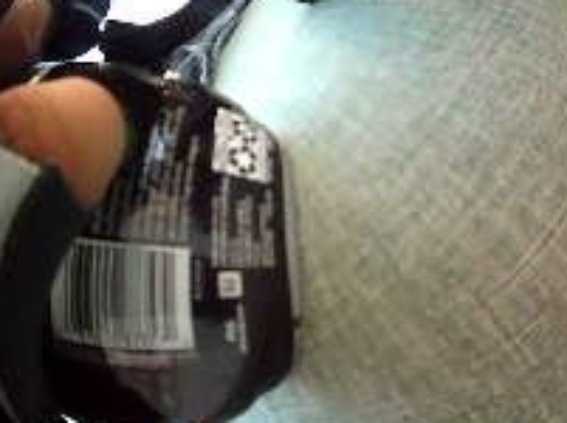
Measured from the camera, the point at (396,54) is 6.4 cm away.
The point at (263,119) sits 12.4 cm from the camera.
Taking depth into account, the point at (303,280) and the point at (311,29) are 13.0 cm apart.
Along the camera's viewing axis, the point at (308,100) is 9.7 cm out.
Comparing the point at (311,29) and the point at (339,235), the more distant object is the point at (311,29).
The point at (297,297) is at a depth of 8.6 cm.
